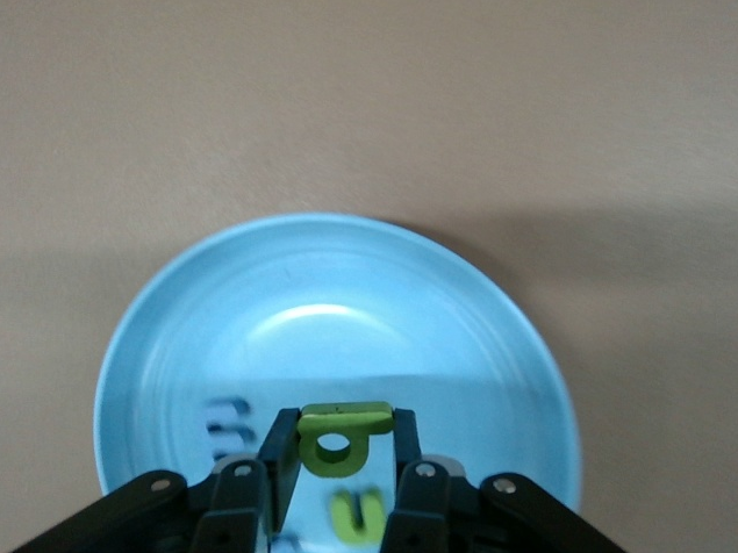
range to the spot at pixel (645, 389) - 18 cm
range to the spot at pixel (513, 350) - 17 cm
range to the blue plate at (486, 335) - 18 cm
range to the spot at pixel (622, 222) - 18 cm
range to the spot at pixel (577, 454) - 16 cm
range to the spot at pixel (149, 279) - 21 cm
